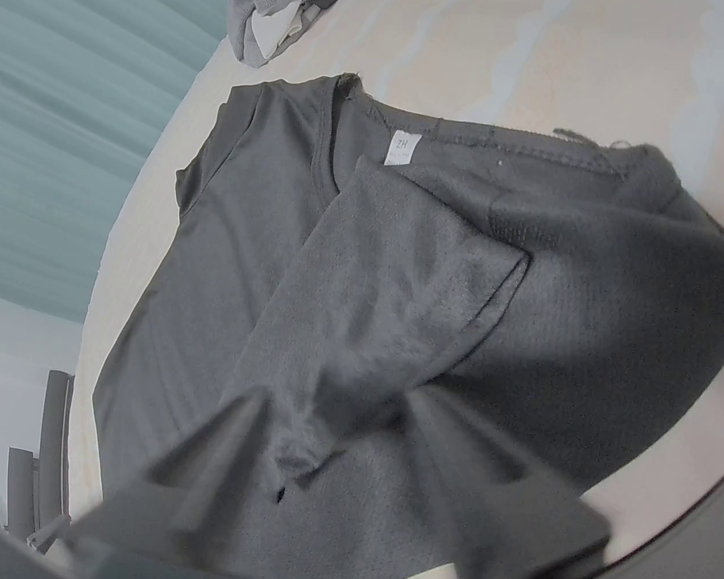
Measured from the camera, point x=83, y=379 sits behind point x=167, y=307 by 15.8 inches.
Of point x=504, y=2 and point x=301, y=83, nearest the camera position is point x=504, y=2.
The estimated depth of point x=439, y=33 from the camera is 5.2 inches.
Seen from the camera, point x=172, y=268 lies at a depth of 11.6 inches.
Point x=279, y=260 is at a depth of 6.6 inches.
